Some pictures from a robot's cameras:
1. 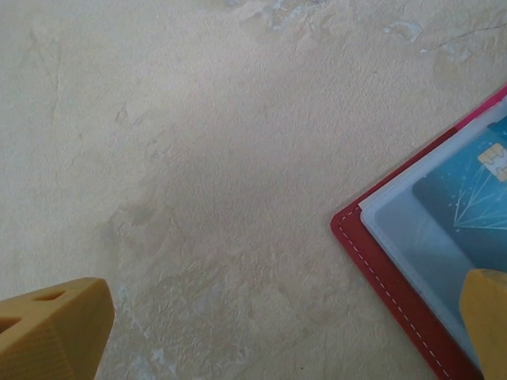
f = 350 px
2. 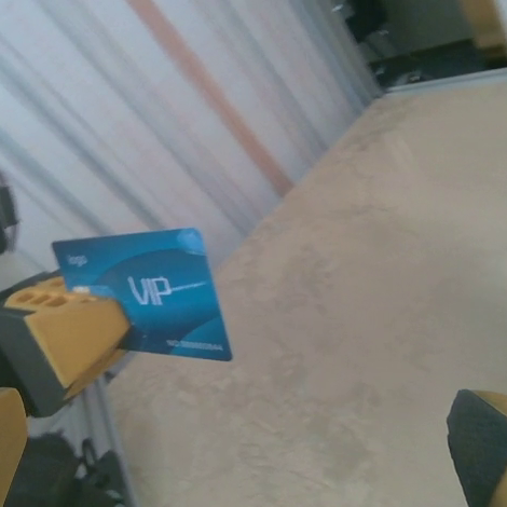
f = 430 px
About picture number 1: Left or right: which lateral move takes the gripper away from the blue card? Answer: left
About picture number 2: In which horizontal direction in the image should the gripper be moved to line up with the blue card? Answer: left
